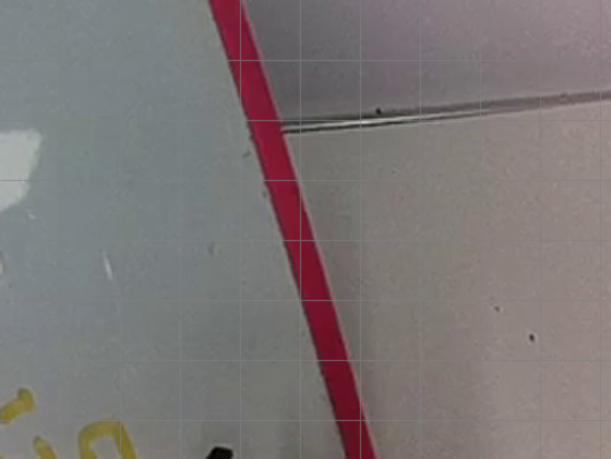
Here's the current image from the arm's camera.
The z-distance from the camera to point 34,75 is 139 millimeters.
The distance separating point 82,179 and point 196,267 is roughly 26 millimeters.
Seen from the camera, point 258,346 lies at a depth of 154 millimeters.
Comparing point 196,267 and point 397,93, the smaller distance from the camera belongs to point 196,267.
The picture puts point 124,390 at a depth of 149 millimeters.
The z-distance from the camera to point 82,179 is 143 millimeters.
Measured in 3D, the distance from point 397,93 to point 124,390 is 439 millimeters.
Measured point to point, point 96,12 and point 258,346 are 68 millimeters apart.
